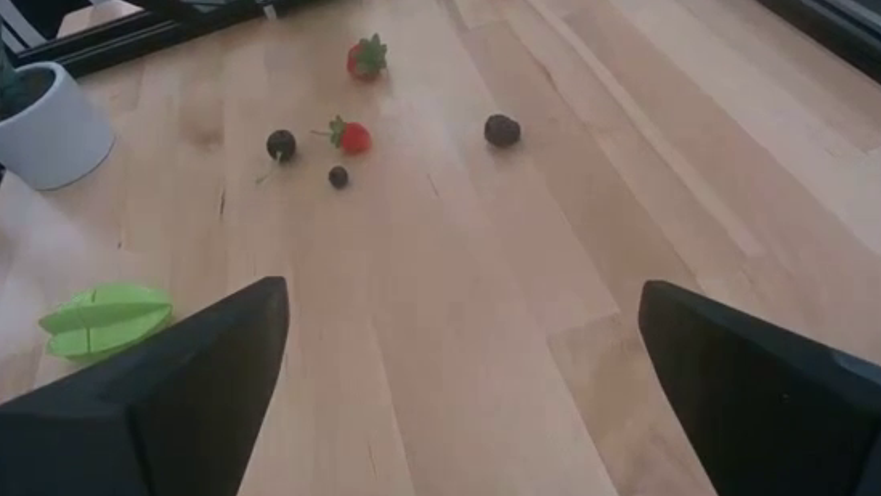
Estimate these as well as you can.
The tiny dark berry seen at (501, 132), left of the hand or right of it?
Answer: right
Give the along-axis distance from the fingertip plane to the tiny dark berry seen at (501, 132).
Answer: 29.6 cm
